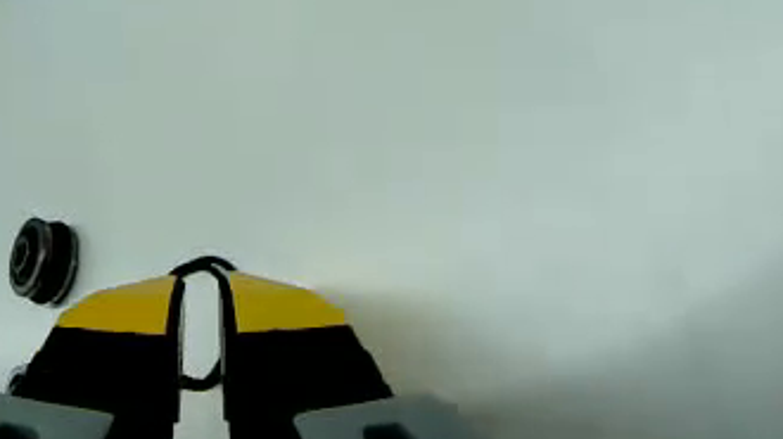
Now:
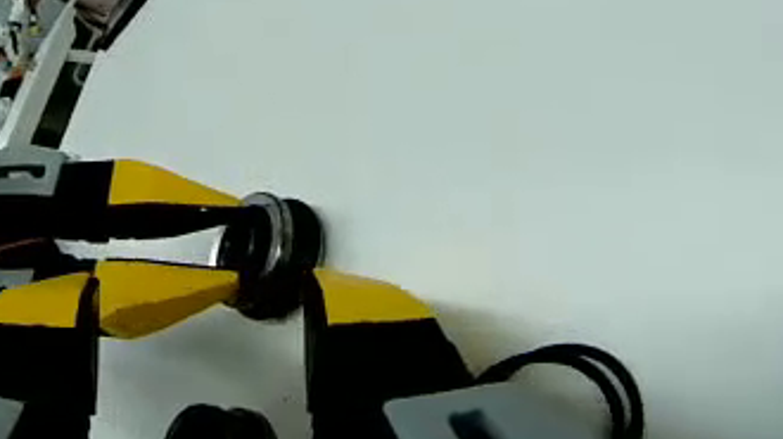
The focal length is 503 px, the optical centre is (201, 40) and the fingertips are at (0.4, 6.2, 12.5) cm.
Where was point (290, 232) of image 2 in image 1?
[53, 239]
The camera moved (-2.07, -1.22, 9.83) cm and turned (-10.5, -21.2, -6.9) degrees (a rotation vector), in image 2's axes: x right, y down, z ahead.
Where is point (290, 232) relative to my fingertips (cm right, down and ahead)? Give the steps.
In image 1: (53, 239)
Lens distortion: too large to triangulate
Estimated depth ≈ 14.7 cm
Right of the camera ≈ 2.8 cm
Down from the camera ≈ 6.0 cm
Offset = (right, down, depth) - fingertips = (2.8, 6.0, 14.7) - (0.4, 6.2, 12.5) = (2.4, -0.2, 2.2) cm
Between the fingers? no
